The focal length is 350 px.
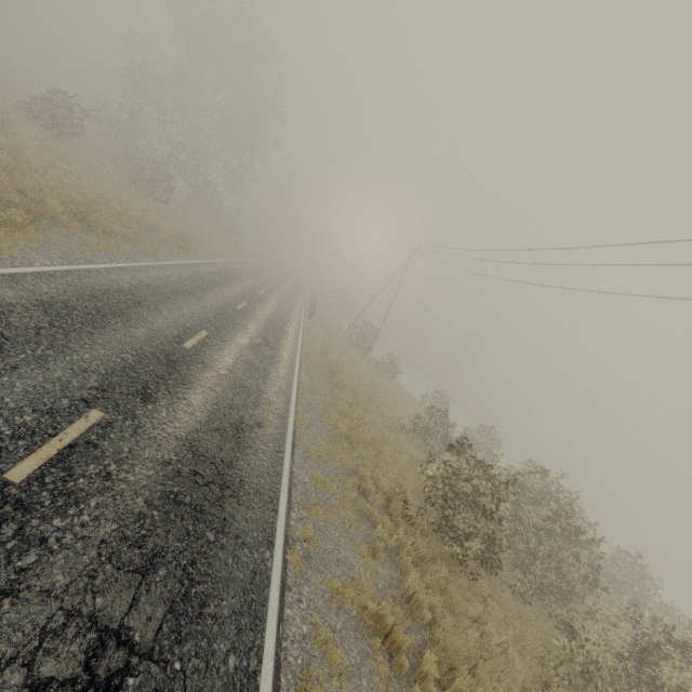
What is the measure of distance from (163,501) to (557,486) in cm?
1422

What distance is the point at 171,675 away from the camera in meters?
3.44

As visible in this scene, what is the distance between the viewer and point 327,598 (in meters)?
5.83

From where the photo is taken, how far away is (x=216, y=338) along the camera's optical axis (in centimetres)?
1151

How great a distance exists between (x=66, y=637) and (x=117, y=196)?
23.9m

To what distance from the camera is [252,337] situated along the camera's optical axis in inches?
559

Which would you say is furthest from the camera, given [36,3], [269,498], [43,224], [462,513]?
[36,3]

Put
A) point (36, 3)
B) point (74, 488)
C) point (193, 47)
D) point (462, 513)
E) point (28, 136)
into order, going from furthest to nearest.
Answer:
1. point (36, 3)
2. point (193, 47)
3. point (28, 136)
4. point (462, 513)
5. point (74, 488)

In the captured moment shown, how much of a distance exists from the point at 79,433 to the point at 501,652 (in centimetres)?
987

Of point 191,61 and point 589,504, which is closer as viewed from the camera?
point 191,61

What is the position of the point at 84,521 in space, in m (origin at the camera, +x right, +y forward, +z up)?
(-3.06, 4.06, -2.06)

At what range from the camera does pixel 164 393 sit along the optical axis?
7.15 m

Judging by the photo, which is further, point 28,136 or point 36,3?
point 36,3

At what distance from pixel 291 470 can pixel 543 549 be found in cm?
786

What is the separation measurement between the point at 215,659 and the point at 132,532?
174 cm

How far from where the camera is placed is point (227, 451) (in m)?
6.98

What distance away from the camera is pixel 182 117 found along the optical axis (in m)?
31.7

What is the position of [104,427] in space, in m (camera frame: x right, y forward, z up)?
(-3.76, 5.38, -1.27)

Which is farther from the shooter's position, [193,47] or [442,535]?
[193,47]

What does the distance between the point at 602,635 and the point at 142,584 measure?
10931 millimetres

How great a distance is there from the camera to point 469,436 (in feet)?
77.8

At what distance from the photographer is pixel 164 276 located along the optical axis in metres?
13.7
